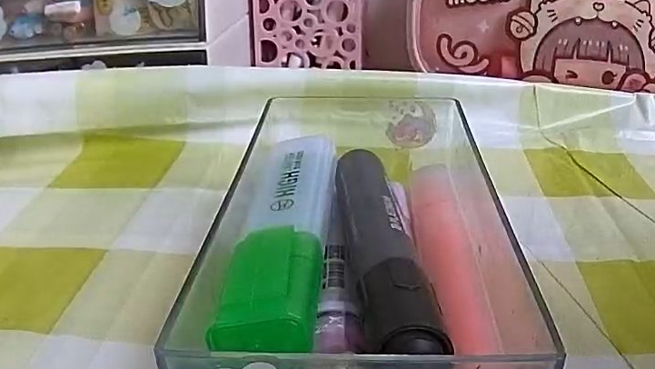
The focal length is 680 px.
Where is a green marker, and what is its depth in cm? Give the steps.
Location: (276, 265)
Edges: (240, 239), (323, 251)
Span in the image = sqrt((323 - 240)^2 + (251 - 239)^2) = 84 px
Physical span ≈ 2.2 cm
Depth = focal length * physical span / span in the image = 680 * 2.2 / 84 = 17.8 cm
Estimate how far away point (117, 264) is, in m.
0.232
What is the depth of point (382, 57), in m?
0.464
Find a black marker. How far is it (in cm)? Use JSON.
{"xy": [398, 298], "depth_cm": 15.2}
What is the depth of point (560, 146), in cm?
33.7
